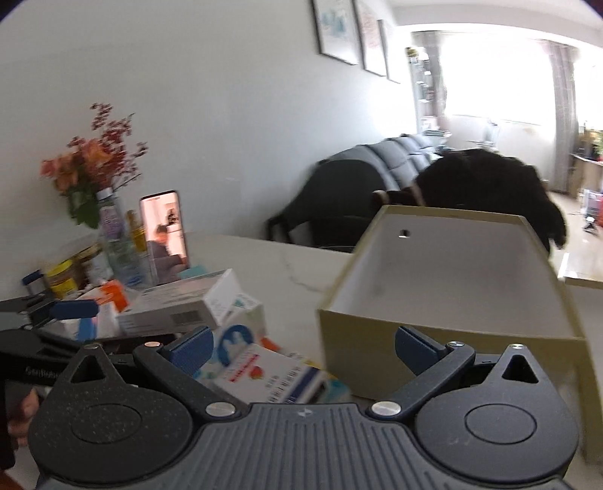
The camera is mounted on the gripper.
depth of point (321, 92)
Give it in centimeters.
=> 138.8
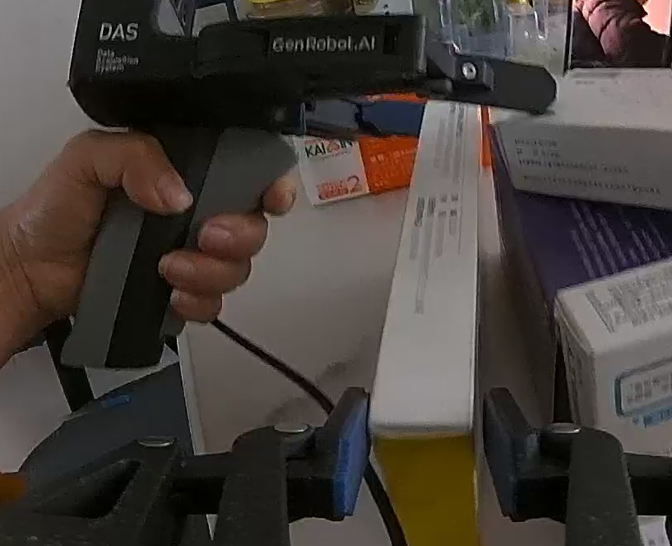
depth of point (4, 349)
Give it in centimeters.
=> 25.6
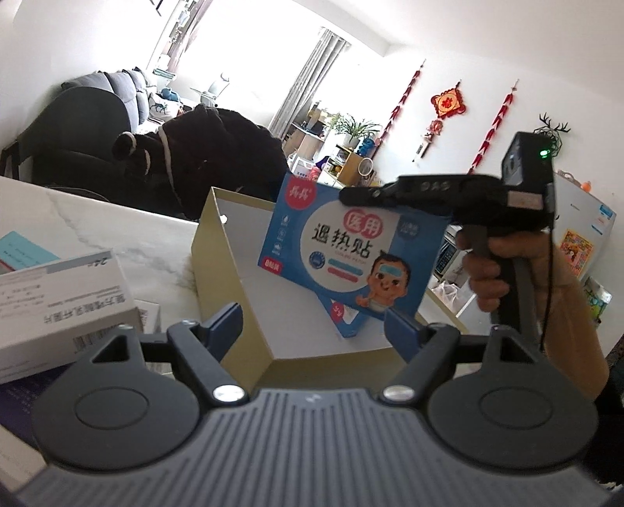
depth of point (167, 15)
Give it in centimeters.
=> 228.9
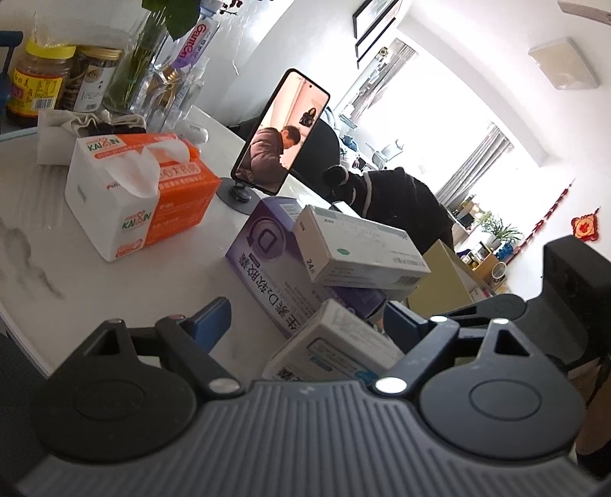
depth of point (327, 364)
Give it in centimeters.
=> 18.1
